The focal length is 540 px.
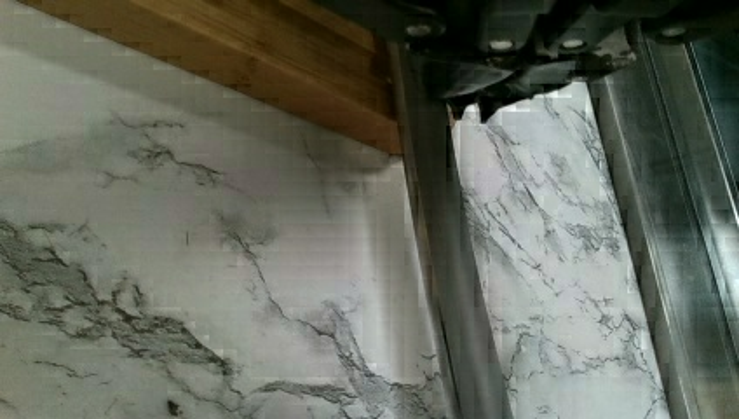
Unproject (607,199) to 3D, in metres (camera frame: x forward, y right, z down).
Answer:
(0.296, 0.126, -0.002)

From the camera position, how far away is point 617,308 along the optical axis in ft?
0.891

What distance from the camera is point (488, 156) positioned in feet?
0.798

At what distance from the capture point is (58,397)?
121 millimetres

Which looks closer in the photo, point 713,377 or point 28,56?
point 28,56

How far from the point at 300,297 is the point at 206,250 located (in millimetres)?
32

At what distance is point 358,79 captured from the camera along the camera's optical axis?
180 millimetres

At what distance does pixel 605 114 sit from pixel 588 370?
150 millimetres

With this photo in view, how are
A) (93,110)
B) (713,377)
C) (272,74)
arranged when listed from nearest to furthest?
(93,110)
(272,74)
(713,377)

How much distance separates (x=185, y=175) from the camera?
15.4 centimetres

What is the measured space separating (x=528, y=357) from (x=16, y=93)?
0.198m

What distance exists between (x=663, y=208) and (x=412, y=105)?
18.9cm

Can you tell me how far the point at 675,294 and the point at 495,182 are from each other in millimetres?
124

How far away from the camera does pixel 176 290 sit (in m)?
0.144

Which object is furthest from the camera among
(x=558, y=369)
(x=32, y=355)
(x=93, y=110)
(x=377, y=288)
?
(x=558, y=369)

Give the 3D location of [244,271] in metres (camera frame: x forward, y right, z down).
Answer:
(0.157, -0.039, 0.020)

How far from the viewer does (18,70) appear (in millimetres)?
135

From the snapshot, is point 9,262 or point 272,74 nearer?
point 9,262

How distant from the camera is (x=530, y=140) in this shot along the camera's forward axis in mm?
267

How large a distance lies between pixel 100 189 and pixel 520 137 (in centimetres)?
18.9

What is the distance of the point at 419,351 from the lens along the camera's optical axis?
0.188m

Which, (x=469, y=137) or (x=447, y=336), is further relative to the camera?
(x=469, y=137)

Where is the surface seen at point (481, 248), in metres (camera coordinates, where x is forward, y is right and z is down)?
(0.223, 0.043, 0.019)
